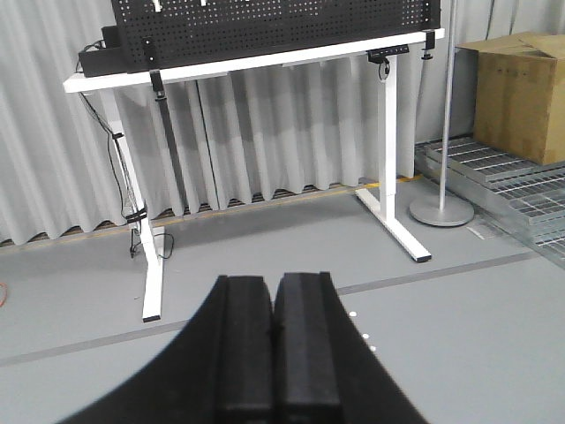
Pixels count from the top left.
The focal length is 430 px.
For the log: distance between the spot at x=506, y=400 and the spot at x=342, y=189? (Unit: feet)
My estimate is 4.4ft.
Which of the spot at x=251, y=231 and the spot at x=118, y=22 is the camera farther from?
It would be the spot at x=251, y=231.
Could you figure out which of the spot at x=342, y=189 and the spot at x=202, y=376 is farther away?
It would be the spot at x=342, y=189.
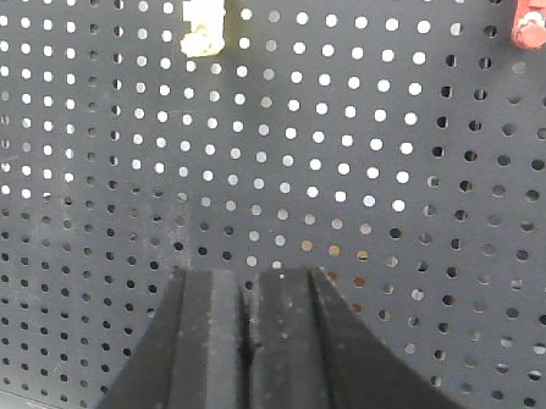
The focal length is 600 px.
For the log: distance between the spot at x=530, y=401 and the spot at x=40, y=88? (Unit: feet)
My estimate is 1.1ft.
Which of the spot at x=465, y=320 and the spot at x=10, y=176 is the camera farther from?
It would be the spot at x=10, y=176.
Could you figure out which of the spot at x=40, y=88 and the spot at x=393, y=22 is farther away?
It would be the spot at x=40, y=88.
